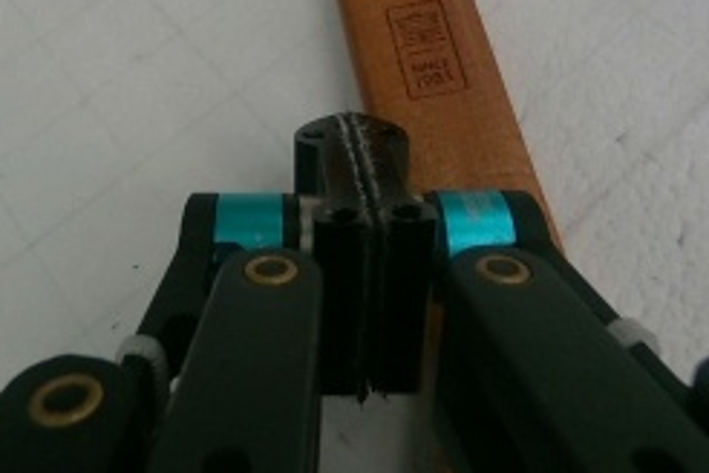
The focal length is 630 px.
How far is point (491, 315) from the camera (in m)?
0.061
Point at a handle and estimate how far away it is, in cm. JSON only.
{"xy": [422, 30], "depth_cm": 11.5}
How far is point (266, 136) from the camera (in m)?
0.117
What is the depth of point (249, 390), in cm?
5.2
